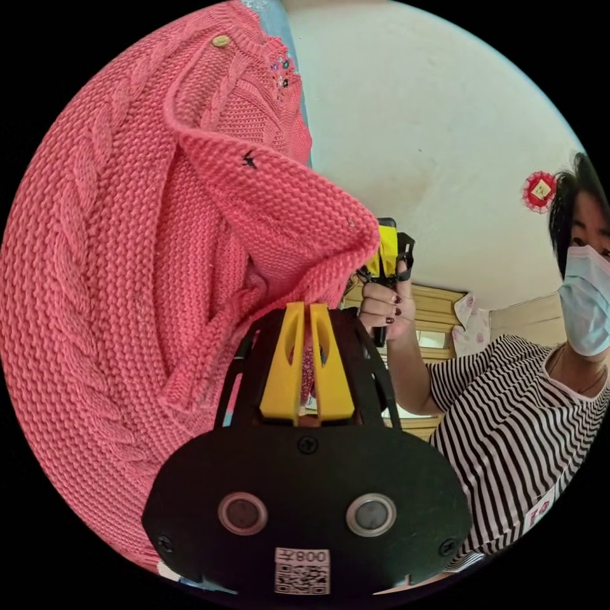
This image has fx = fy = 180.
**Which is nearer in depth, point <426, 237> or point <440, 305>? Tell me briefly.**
Point <426, 237> is the nearer one.

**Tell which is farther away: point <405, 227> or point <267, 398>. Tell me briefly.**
point <405, 227>

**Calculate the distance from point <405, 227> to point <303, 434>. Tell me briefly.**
Roughly 1.200 m in a straight line.

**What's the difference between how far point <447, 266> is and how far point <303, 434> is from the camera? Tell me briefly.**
That's about 1.164 m.

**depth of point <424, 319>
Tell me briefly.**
About 1.662 m from the camera.

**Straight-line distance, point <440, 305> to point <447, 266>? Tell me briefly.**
~0.591 m

